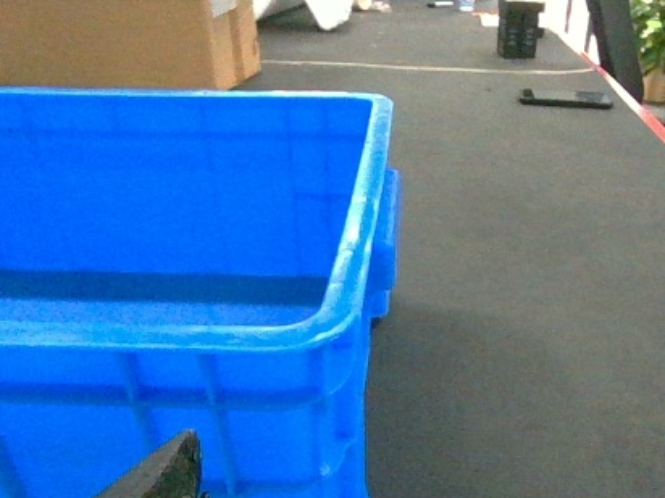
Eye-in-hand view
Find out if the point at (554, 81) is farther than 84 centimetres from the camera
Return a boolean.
true

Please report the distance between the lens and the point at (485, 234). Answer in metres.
0.695 metres

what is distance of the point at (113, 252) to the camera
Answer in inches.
22.8 inches

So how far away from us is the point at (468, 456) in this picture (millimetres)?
390 millimetres

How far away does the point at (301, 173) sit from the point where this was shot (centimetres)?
52.9 centimetres

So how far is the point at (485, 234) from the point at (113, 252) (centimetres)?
37.1 centimetres

